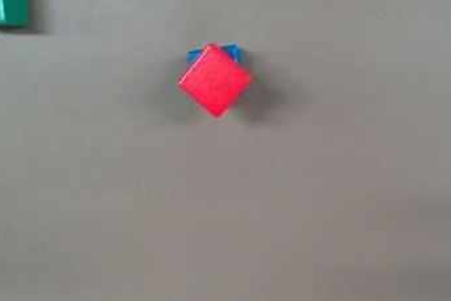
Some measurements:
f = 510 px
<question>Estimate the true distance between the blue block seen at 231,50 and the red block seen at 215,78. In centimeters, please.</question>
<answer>5.8 centimeters</answer>
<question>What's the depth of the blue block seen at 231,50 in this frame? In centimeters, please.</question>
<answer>51.1 centimeters</answer>
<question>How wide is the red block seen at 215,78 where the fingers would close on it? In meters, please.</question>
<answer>0.049 meters</answer>
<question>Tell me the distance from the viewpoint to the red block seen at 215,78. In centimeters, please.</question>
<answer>46.9 centimeters</answer>
